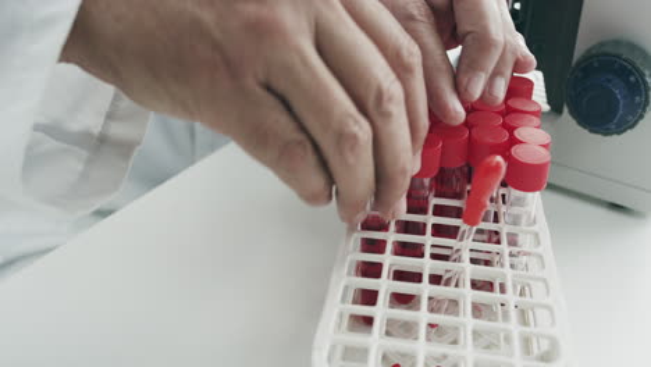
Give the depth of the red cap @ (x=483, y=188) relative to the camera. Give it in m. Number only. 0.353
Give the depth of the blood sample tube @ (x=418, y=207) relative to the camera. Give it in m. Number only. 0.402
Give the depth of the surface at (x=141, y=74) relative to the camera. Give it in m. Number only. 0.317
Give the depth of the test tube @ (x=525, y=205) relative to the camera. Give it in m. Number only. 0.397
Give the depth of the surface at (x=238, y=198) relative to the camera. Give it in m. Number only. 0.474
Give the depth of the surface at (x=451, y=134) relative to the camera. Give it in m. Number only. 0.392
